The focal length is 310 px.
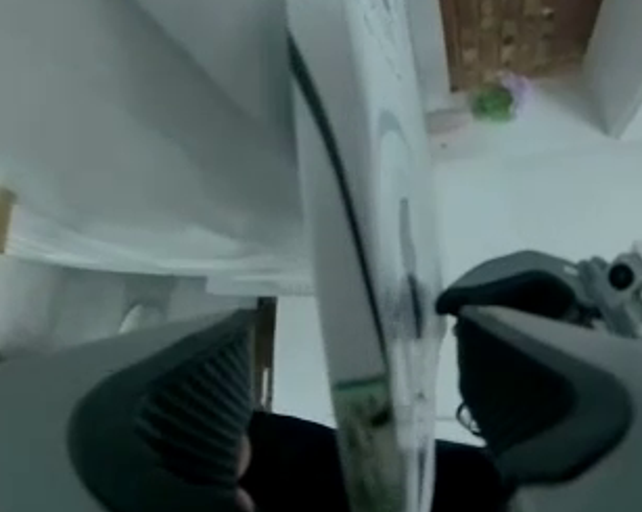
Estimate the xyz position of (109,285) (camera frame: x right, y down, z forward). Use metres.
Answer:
(-0.534, 0.099, 0.758)

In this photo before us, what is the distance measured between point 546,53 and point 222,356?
1.11 meters

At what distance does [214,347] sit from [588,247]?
0.89m

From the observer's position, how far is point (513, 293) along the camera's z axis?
191 mm

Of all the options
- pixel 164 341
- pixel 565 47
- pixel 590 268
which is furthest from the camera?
pixel 565 47

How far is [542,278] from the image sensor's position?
0.19 meters

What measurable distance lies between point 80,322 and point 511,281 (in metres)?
0.85

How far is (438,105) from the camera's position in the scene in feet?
2.71

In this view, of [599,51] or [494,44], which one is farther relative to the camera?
[494,44]

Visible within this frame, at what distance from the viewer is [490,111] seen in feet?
2.33

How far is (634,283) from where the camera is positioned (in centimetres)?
14.9

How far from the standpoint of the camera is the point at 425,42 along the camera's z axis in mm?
614

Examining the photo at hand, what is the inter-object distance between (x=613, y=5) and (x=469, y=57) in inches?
16.91

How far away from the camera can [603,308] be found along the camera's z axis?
0.16 m

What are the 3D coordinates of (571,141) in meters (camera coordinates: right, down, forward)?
(0.689, -0.275, 0.666)

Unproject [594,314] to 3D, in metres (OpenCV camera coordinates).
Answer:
(0.171, 0.049, 0.167)

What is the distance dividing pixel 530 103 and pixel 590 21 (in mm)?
309

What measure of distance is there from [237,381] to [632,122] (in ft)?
3.13

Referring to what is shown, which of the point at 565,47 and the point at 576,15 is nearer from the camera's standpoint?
the point at 576,15

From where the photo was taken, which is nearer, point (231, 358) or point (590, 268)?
point (231, 358)

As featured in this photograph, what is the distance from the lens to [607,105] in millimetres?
575

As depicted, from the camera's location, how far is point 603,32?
464mm

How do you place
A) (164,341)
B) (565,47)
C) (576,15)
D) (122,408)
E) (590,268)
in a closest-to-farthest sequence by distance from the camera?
1. (122,408)
2. (164,341)
3. (590,268)
4. (576,15)
5. (565,47)
